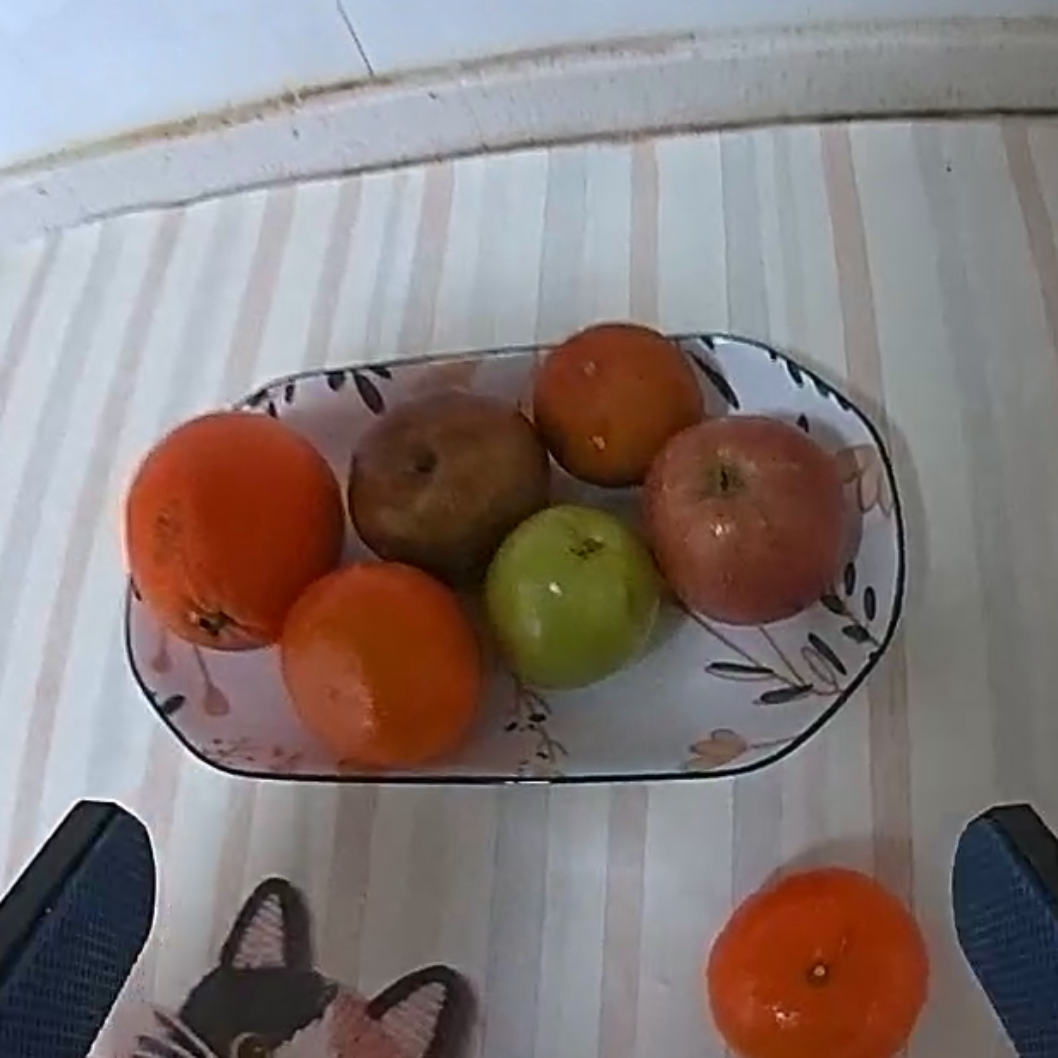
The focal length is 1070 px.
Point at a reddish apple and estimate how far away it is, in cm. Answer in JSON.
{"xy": [742, 497], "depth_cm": 29.5}
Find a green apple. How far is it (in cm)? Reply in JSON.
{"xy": [571, 583], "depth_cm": 30.3}
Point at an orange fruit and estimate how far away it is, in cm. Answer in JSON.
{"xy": [236, 512], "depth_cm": 32.3}
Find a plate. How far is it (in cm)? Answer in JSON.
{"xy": [713, 699], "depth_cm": 33.3}
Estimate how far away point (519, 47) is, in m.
0.430
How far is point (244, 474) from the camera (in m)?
0.327
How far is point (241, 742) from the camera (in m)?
0.349
